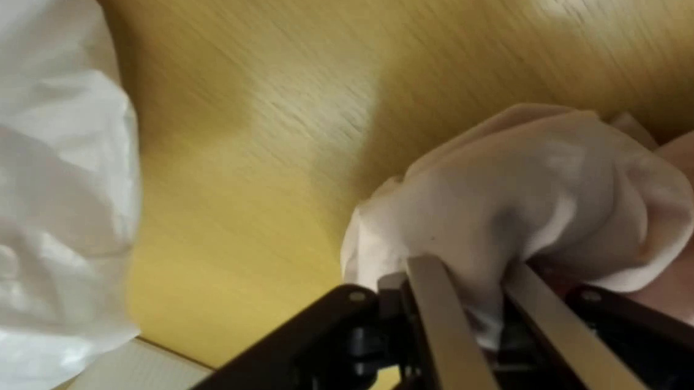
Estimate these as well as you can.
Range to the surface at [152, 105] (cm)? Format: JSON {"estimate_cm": 23.6}
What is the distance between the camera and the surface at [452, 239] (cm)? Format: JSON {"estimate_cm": 11.7}
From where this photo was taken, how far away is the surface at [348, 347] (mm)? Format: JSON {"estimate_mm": 102}
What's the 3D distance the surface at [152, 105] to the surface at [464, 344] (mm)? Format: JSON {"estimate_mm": 206}
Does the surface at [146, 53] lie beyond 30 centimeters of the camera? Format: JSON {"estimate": false}
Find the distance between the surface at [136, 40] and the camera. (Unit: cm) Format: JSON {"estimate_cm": 21.2}
